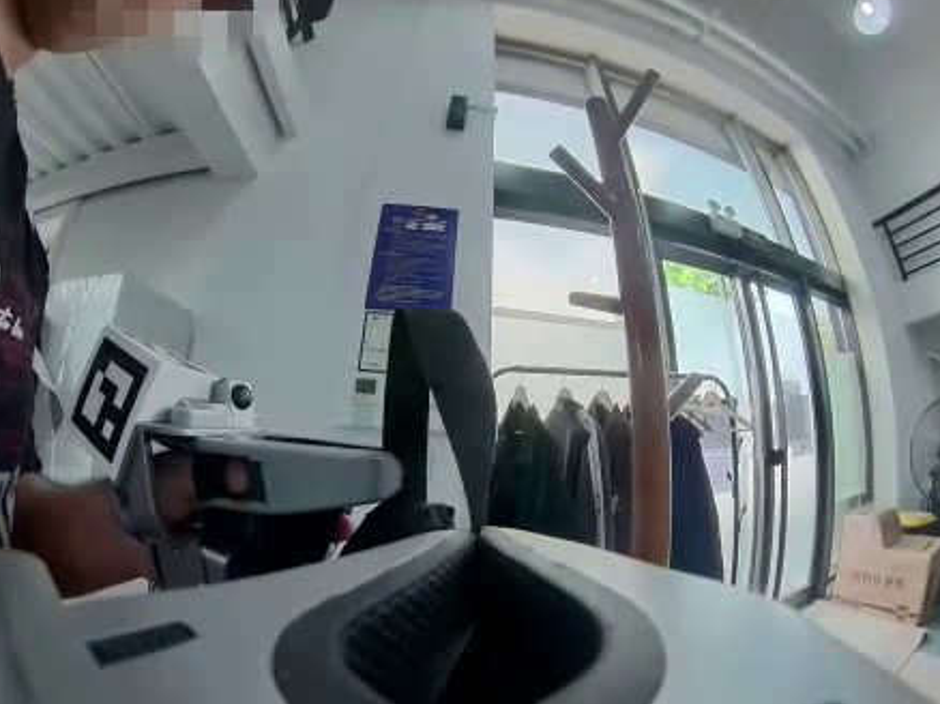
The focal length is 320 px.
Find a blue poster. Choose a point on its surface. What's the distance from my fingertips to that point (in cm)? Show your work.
Where the fingertips would meet: at (461, 526), depth ~ 10.7 cm
Blue poster: at (417, 239), depth ~ 113.5 cm
Forward = object depth - fingertip depth = 113.5 - 10.7 = 102.8 cm
Right of the fingertips ~ -23.1 cm
Down from the fingertips ~ -55.4 cm
Distance = sqrt(forward**2 + right**2 + down**2) = sqrt(102.8**2 + (-23.1)**2 + (-55.4)**2) = 119.0 cm
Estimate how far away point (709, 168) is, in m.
2.168
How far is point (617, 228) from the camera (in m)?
0.300
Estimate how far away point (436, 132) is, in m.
1.266
